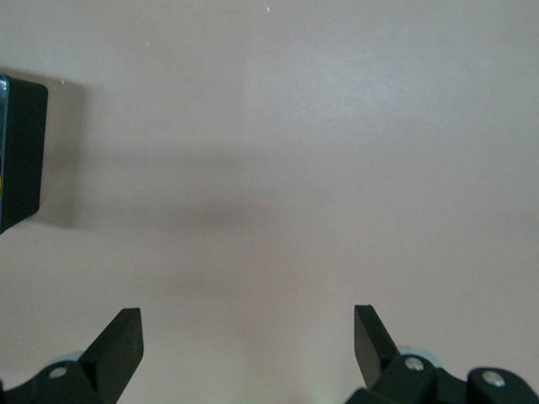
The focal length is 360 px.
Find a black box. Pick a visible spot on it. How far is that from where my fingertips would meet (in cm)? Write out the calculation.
Where the fingertips would meet: at (248, 313), depth: about 16.4 cm
Black box: at (10, 104), depth: about 49.9 cm
Ahead = object depth - fingertip depth = 49.9 - 16.4 = 33.5 cm
Right of the fingertips: about -35.5 cm
Down from the fingertips: about -16.7 cm
Straight-line distance = sqrt(ahead^2 + right^2 + down^2) = sqrt(33.5^2 + (-35.5)^2 + (-16.7)^2) = 51.6 cm
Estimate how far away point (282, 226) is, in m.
0.620
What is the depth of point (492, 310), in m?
0.636
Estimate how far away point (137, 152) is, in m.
0.604
